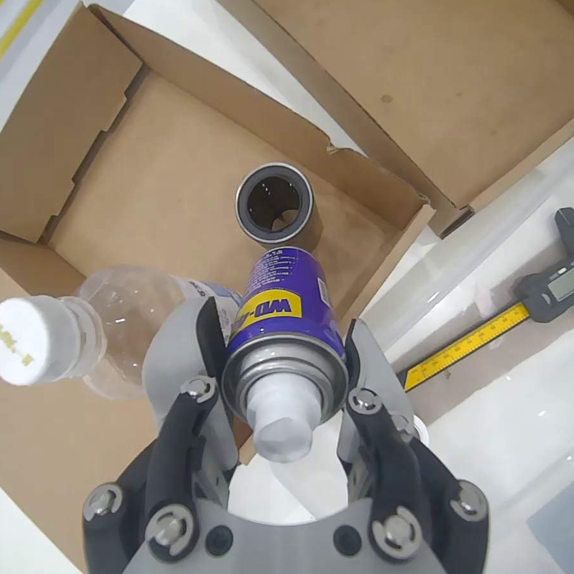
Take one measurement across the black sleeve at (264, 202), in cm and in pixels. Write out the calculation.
True span ~ 5.4 cm
Edges: (235, 199), (316, 210)
Span in pixels = sqrt((316 - 235)**2 + (210 - 199)**2) = 82 px
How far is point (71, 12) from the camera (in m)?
0.217
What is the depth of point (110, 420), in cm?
24.2
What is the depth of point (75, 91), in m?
0.246
